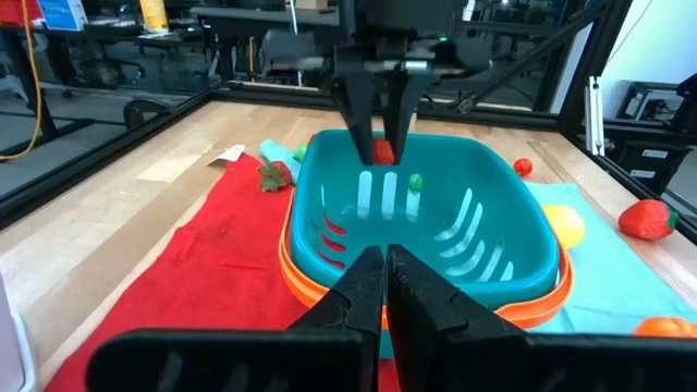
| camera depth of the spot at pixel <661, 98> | 289 cm |
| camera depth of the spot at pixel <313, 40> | 25 cm |
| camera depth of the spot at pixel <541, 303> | 18 cm |
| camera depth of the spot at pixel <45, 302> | 25 cm |
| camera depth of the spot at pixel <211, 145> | 52 cm |
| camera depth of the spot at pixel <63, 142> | 235 cm |
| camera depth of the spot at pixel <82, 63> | 336 cm |
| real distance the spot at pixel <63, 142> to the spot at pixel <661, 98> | 456 cm |
